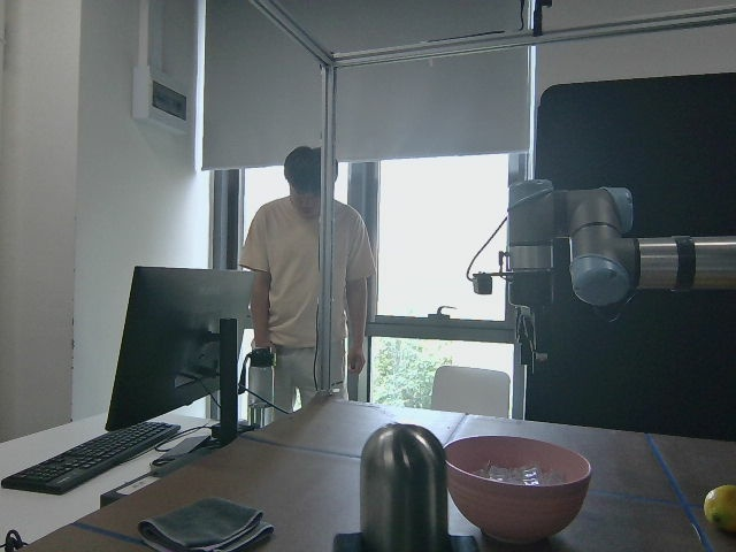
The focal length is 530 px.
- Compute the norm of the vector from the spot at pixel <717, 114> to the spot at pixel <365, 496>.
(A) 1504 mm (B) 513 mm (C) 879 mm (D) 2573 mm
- (D)
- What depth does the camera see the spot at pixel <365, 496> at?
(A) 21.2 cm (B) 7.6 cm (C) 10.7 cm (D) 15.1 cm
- (D)
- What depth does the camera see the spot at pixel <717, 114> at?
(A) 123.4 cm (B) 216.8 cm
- (B)
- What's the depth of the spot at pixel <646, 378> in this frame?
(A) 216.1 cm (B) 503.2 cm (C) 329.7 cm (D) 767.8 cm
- (A)
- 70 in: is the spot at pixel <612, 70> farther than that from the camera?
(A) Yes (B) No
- (A)
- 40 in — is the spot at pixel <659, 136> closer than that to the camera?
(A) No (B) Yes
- (A)
